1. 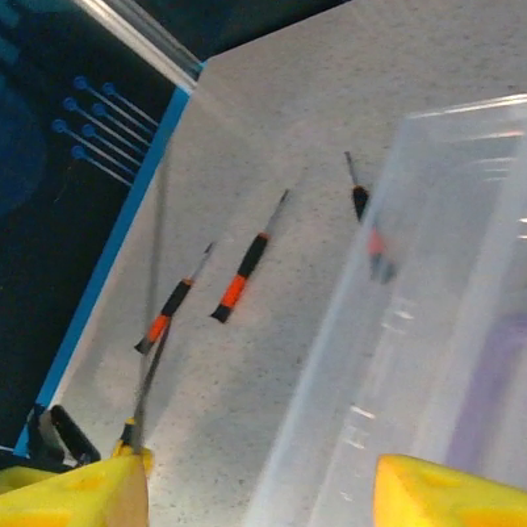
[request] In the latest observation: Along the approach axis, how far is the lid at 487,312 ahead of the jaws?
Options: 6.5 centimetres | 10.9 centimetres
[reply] 10.9 centimetres
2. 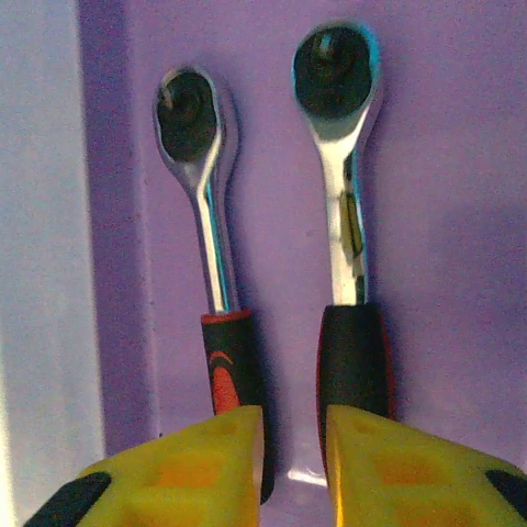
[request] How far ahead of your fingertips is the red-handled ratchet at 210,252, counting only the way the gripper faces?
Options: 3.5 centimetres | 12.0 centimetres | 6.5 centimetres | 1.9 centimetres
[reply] 6.5 centimetres
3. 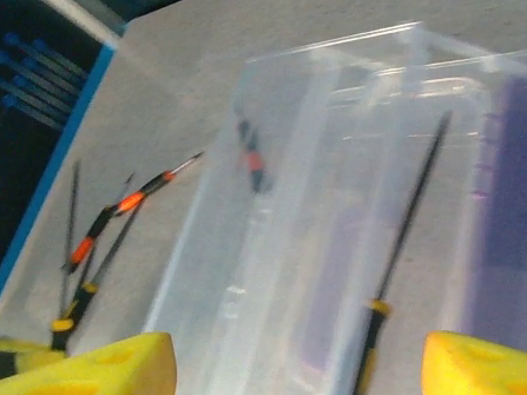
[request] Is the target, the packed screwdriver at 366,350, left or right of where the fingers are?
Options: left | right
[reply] right
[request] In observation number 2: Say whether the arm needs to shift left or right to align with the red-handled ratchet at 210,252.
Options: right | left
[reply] left
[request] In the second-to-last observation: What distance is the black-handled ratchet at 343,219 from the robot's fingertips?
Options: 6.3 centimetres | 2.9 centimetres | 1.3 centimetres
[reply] 6.3 centimetres
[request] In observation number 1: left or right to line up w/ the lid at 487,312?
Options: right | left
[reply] right
